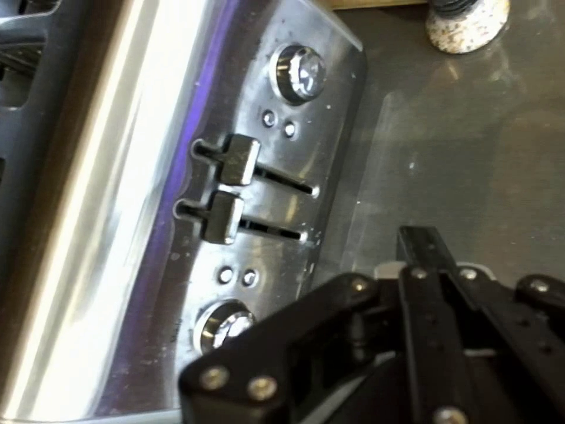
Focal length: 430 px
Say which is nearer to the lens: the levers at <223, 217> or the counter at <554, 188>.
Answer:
levers
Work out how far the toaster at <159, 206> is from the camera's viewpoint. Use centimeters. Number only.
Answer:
22.4
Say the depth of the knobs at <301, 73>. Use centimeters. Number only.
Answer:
27.6
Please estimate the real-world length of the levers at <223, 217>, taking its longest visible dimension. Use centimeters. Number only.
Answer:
2.9
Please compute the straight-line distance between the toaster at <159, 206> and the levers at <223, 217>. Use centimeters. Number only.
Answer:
3.3
